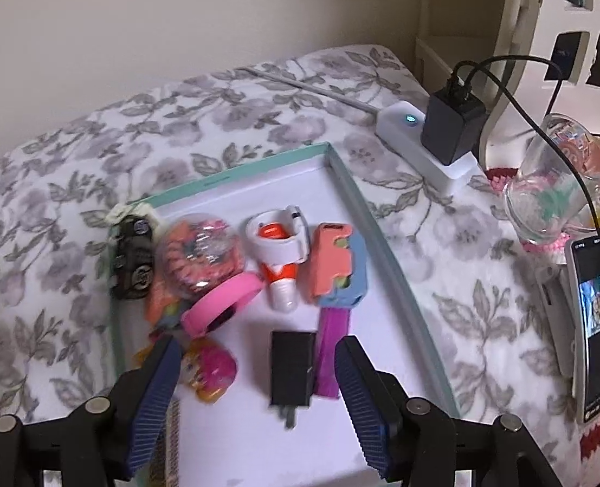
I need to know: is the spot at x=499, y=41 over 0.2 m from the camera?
Yes.
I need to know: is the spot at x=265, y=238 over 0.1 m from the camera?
Yes.
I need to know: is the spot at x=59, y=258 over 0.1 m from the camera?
Yes.
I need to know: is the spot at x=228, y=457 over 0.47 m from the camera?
No.
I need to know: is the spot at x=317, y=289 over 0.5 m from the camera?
No.
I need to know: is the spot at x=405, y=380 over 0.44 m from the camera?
No.
